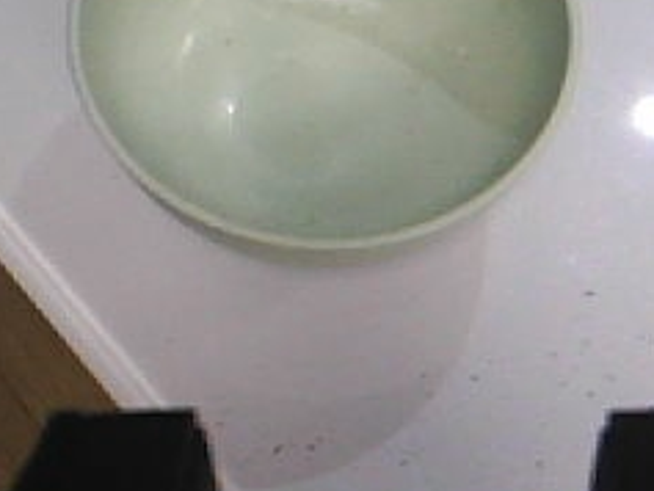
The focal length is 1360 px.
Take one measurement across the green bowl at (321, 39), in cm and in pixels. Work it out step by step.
Real size ≈ 12.7 cm
Edges: (73, 35), (572, 35)
Size in the image = 572 - 73 = 499 px
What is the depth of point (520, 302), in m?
0.383
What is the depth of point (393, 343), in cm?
37.5
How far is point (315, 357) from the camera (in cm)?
37.2
